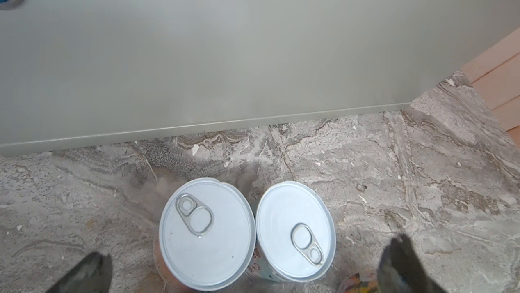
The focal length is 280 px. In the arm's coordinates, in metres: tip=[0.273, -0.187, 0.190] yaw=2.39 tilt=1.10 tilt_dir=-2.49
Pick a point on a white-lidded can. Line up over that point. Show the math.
White-lidded can: pixel (204, 249)
Where the gripper would land: (181, 290)
Error right in the picture ~ 0.013 m
Error up in the picture ~ 0.024 m
Picture right, in the arm's axes = (cos(yaw), sin(yaw)) = (cos(2.39), sin(2.39)) = (-0.731, 0.683)
Picture up, in the arm's axes = (-sin(yaw), cos(yaw)) = (-0.683, -0.731)
Move = error right * picture right + error up * picture up = 0.013 * (-0.731, 0.683) + 0.024 * (-0.683, -0.731) = (-0.026, -0.009) m
Goal = tip + move = (0.273, -0.187) + (-0.026, -0.009) = (0.247, -0.196) m
Distance to move = sqrt((-0.026)**2 + (-0.009)**2) = 0.028 m
Lined up to begin with (within 0.02 m)? 0.028 >= 0.02, so no
